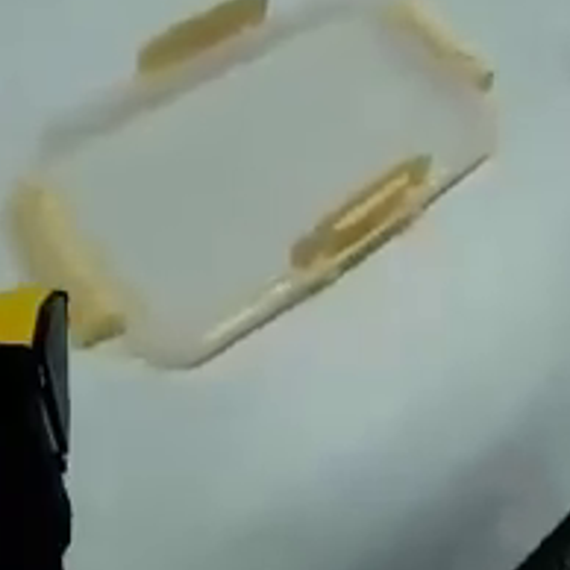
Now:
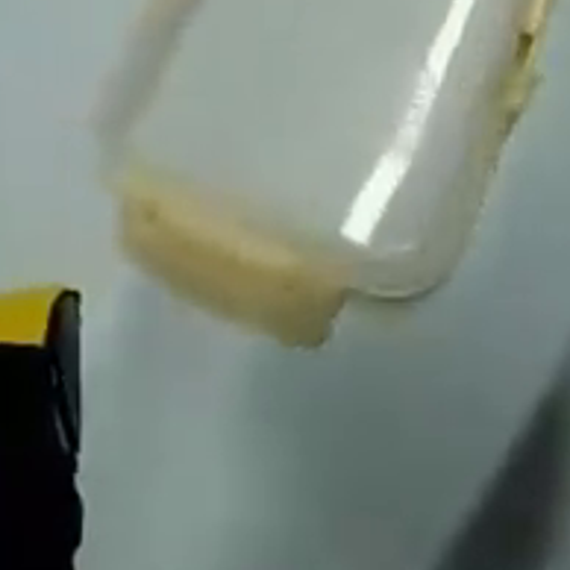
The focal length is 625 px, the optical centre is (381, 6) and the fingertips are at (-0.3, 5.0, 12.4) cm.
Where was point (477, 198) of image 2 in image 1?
[246, 324]
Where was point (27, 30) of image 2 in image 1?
[39, 54]
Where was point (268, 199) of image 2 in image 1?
[106, 239]
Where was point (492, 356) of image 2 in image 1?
[228, 449]
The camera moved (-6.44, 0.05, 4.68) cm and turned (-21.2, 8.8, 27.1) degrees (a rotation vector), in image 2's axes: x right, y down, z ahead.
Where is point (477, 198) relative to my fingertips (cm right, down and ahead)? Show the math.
Match in image 1: (246, 324)
Lens distortion: large, but it mostly cancels out here
Corrected for the turn = (246, 324) rotated by (21.2, -8.8, -27.1) degrees = (264, 125)
Shift in x = 264 - 477 = -213 px
Pixels from centre = 264 - 381 = -117 px
Depth = (focal length × move right - pixels from centre × move ahead) / shift = (625 × (-6.44) - (-117) × 4.68) / (-213) = (-4025 - (-547.56)) / (-213) = -3477.44 / (-213) = 16.3 cm
Right of the camera ≈ 2.6 cm
Down from the camera ≈ 5.2 cm
From the fingertips = (right, down, depth) - fingertips = (2.6, 5.2, 16.3) - (-0.3, 5.0, 12.4) = (2.9, 0.2, 3.9) cm
Between the fingers? no
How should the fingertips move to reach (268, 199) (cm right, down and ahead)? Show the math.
Match in image 1: (106, 239)
Lens distortion: large, but it mostly cancels out here
Corrected for the turn = (106, 239) rotated by (21.2, -8.8, -27.1) degrees = (104, 128)
Shift in x = 104 - 268 = -164 px
Pixels from centre = 104 - 381 = -277 px
Depth = (focal length × move right - pixels from centre × move ahead) / shift = (625 × (-6.44) - (-277) × 4.68) / (-164) = (-4025 - (-1296.36)) / (-164) = -2728.64 / (-164) = 16.6 cm
Right of the camera ≈ -3.1 cm
Down from the camera ≈ 5.4 cm
From the fingertips = (right, down, depth) - fingertips = (-3.1, 5.4, 16.6) - (-0.3, 5.0, 12.4) = (-2.8, 0.4, 4.2) cm
Between the fingers? no
